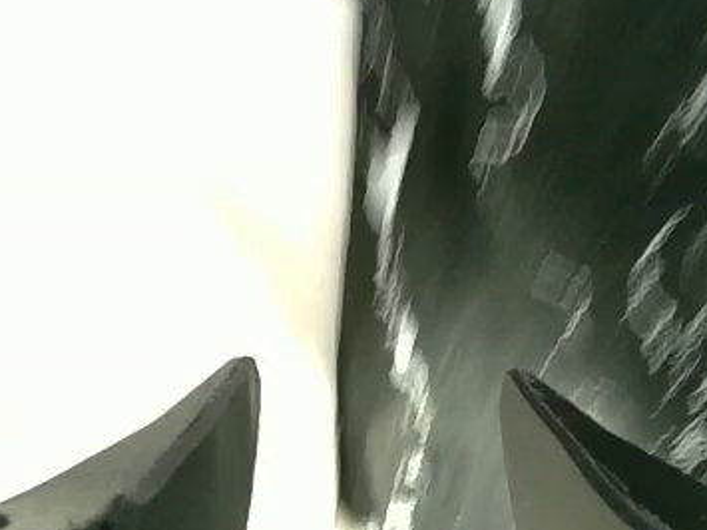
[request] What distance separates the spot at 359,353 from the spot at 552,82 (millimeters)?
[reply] 107mm
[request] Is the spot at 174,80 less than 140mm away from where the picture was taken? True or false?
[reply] false
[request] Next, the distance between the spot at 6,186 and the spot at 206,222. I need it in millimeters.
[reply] 81mm
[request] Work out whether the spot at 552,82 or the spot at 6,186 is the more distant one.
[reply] the spot at 6,186
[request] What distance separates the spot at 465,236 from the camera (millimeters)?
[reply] 247mm
